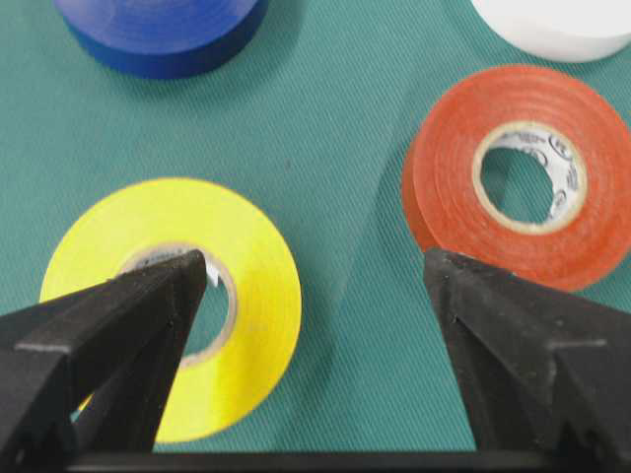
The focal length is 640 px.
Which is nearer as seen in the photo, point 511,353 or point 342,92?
point 511,353

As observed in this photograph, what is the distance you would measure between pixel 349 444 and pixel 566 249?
0.292ft

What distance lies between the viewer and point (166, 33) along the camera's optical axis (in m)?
0.20

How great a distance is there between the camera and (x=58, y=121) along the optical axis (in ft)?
0.69

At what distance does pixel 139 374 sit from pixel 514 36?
0.568 ft

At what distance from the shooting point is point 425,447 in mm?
197

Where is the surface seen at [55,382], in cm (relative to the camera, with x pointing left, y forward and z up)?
(3.3, 8.4, -1.8)

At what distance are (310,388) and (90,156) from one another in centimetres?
10.4

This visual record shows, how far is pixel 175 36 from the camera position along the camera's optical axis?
0.656 feet

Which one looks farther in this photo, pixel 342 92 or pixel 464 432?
pixel 342 92

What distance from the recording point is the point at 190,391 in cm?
17.9

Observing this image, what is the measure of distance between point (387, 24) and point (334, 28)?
0.063 feet

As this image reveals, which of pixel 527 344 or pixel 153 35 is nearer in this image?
pixel 527 344

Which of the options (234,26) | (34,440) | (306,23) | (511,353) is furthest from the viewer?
(306,23)

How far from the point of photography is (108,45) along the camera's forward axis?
7.82 inches

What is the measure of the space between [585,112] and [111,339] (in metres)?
0.17

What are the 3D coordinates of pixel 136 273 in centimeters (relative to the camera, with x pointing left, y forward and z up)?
(3.5, 12.9, -0.6)

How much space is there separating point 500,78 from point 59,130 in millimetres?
144

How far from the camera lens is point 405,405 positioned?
200 mm

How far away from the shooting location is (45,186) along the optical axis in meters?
0.21

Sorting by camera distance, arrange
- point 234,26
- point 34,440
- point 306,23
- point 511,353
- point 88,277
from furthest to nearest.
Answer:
point 306,23
point 234,26
point 88,277
point 511,353
point 34,440

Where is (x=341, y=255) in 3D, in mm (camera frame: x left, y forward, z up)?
(-10, 208, -3)

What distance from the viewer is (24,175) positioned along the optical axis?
0.21 m
